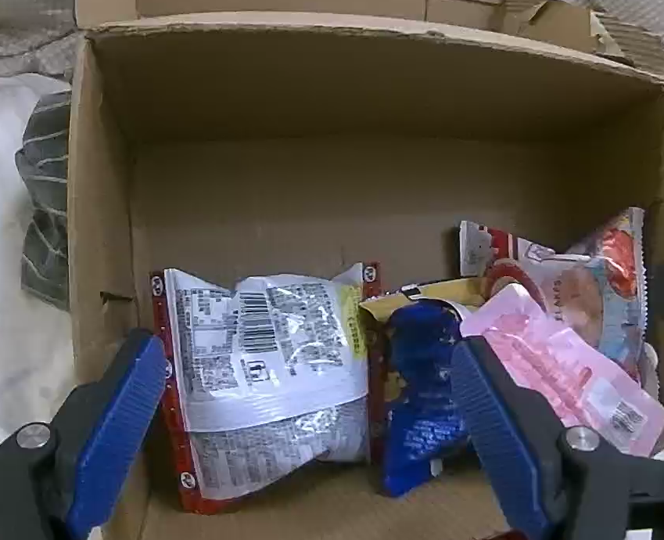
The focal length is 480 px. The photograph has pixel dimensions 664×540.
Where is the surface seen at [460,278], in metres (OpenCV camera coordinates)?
(0.072, 0.005, 0.263)

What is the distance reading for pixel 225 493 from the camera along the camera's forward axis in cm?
18.2

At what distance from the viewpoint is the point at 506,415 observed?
0.083 metres

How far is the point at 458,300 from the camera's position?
0.770ft

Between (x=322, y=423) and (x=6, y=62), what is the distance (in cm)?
36.2

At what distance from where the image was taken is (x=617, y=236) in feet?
0.715

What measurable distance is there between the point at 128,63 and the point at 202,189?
92 millimetres

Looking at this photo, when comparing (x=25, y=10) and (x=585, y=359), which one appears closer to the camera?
(x=585, y=359)

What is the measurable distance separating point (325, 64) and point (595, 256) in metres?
0.158

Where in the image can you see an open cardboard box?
[100, 199]

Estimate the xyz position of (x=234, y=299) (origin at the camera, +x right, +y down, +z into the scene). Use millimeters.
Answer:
(-41, 13, 198)

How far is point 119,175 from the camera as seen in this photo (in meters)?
0.190

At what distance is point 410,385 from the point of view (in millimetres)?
216

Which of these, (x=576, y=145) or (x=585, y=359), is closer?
(x=585, y=359)

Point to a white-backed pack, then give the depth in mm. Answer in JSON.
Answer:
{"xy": [271, 371], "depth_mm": 193}

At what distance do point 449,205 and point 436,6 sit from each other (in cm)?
17.0

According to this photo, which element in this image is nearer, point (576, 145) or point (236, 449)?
point (236, 449)

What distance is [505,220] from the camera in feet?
0.913

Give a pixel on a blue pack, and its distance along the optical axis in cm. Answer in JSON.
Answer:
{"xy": [421, 403], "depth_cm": 20.9}

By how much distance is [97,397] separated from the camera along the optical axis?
85 mm

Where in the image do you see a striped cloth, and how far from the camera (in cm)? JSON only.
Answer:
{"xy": [45, 199], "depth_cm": 21.9}
